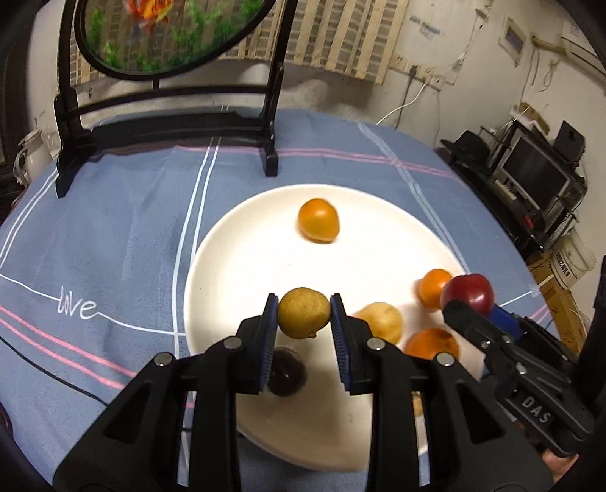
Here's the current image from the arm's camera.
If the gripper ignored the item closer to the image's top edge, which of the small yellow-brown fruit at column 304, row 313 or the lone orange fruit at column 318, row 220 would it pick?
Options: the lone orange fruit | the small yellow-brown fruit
the small yellow-brown fruit
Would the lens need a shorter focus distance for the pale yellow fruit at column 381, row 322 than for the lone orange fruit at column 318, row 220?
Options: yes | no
yes
